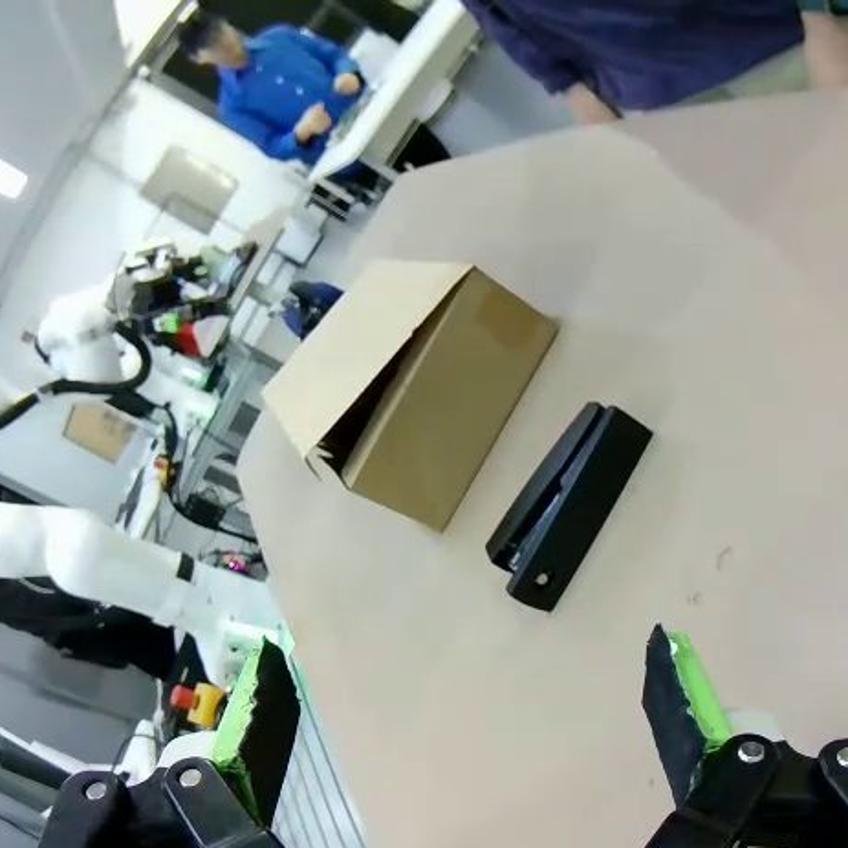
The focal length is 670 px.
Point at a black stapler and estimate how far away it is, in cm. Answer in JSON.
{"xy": [566, 500], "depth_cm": 36.3}
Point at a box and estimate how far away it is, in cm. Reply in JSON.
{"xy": [409, 392], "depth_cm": 46.8}
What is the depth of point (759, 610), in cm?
27.1
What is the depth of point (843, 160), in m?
0.33
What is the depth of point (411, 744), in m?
0.43
